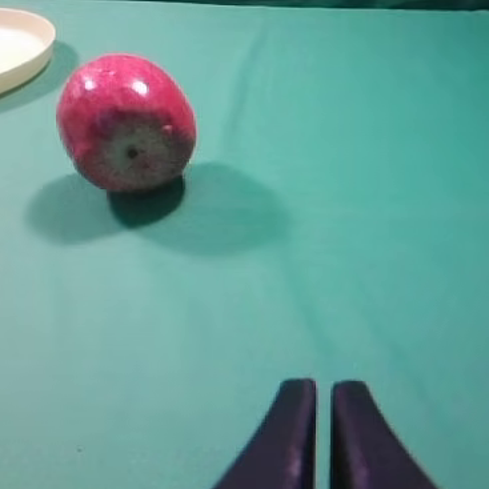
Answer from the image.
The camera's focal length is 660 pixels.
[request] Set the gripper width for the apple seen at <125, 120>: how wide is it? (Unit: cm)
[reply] 7.2
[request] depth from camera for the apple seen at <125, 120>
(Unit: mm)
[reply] 361
